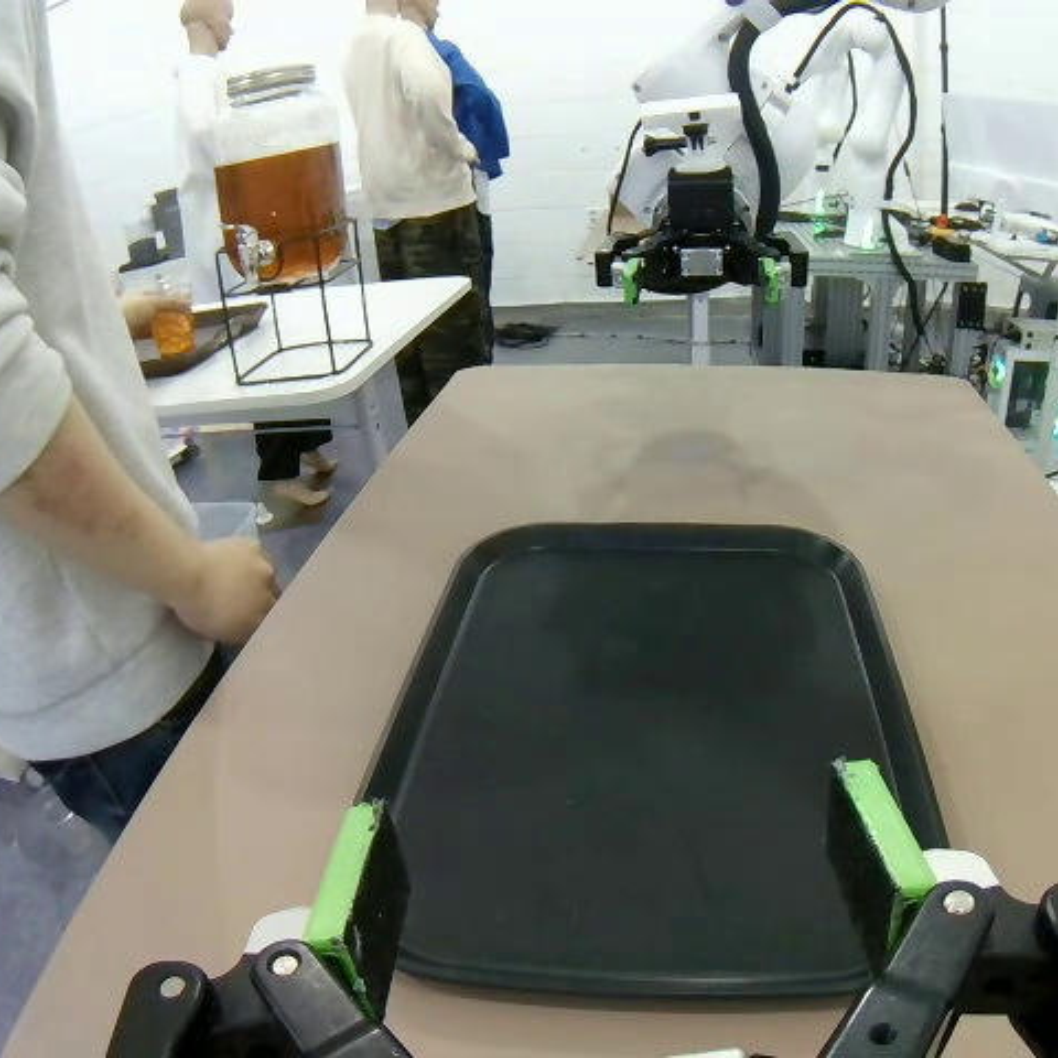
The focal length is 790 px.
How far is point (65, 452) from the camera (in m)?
0.361
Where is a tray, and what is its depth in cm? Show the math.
Location: (629, 706)
Edges: (375, 761), (922, 761)
Size in pixels = 922 - 375 = 547 px
Actual size ~ 26.8 cm
Depth = focal length * actual size / size in pixels = 790 * 26.8 / 547 = 38.7 cm
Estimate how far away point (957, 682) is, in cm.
42.4
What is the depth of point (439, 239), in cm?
210.3
